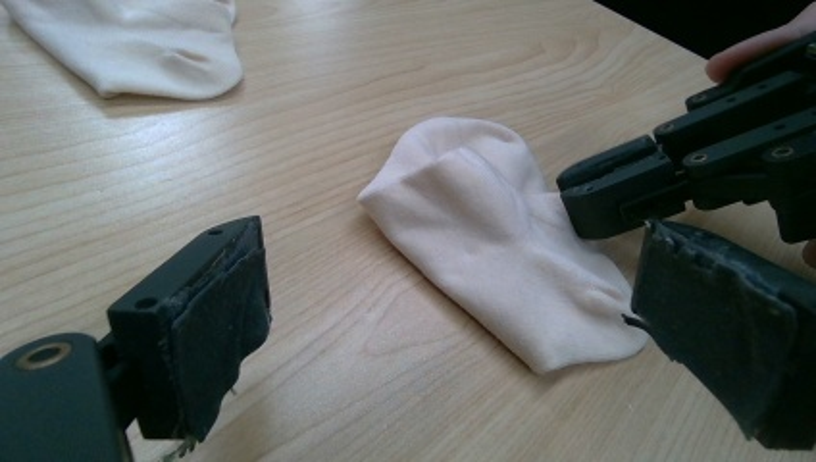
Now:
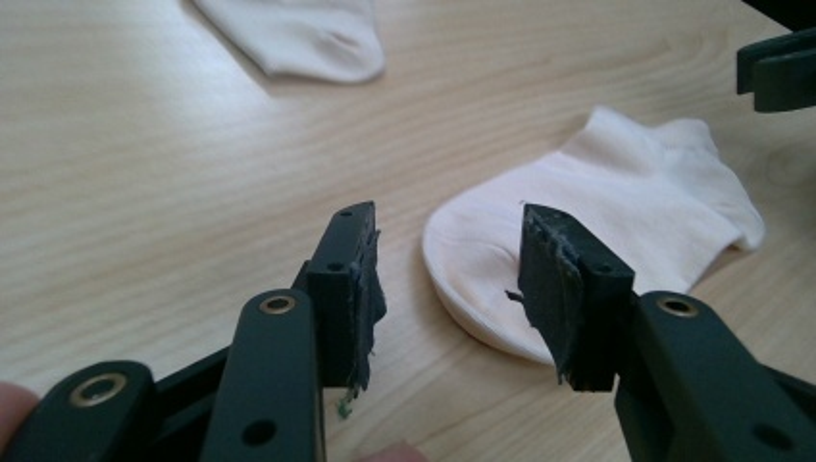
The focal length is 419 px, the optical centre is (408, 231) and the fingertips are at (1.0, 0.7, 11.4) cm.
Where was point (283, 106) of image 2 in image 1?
[120, 126]
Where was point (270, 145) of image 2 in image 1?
[99, 166]
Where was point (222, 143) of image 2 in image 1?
[40, 168]
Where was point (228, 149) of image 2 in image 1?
[46, 173]
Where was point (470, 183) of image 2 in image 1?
[330, 187]
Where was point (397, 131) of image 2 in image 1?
[250, 143]
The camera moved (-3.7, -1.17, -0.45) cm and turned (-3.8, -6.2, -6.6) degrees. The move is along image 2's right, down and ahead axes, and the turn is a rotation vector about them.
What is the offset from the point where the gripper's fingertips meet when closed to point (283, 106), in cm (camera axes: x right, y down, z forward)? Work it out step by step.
In image 1: (120, 126)
Lens distortion: small
Without the rotation = (120, 126) rotated by (3.8, 6.2, 6.6) degrees = (192, 75)
Disparity in x = 192 − 283 = -91 px
Pixels from centre = 192 − 408 = -216 px
Depth = (focal length × move right − pixels from centre × move ahead) ÷ disparity = (419 × (-3.7) − (-216) × (-0.45)) ÷ (-91) = (-1550.3 − 97.2) ÷ (-91) = -1647.5 ÷ (-91) = 18.1 cm
Right of the camera = (x − centre x) × depth ÷ focal length = (283 − 408) × 18.1 ÷ 419 = -5.4 cm
Down from the camera = (y − centre y) × depth ÷ focal length = (106 − 231) × 18.1 ÷ 419 = -5.4 cm
From the fingertips = (right, down, depth) − fingertips = (-5.4, -5.4, 18.1) − (1.0, 0.7, 11.4) = (-6.4, -6.1, 6.7) cm
Between the fingers? no
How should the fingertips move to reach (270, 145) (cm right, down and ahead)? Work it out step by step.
In image 1: (99, 166)
Lens distortion: small
Without the rotation = (99, 166) rotated by (3.8, 6.2, 6.6) degrees = (170, 112)
Disparity in x = 170 − 270 = -100 px
Pixels from centre = 170 − 408 = -238 px
Depth = (focal length × move right − pixels from centre × move ahead) ÷ disparity = (419 × (-3.7) − (-238) × (-0.45)) ÷ (-100) = (-1550.3 − 107.1) ÷ (-100) = -1657.4 ÷ (-100) = 16.6 cm
Right of the camera = (x − centre x) × depth ÷ focal length = (270 − 408) × 16.6 ÷ 419 = -5.5 cm
Down from the camera = (y − centre y) × depth ÷ focal length = (145 − 231) × 16.6 ÷ 419 = -3.4 cm
From the fingertips = (right, down, depth) − fingertips = (-5.5, -3.4, 16.6) − (1.0, 0.7, 11.4) = (-6.5, -4.1, 5.2) cm
Between the fingers? no
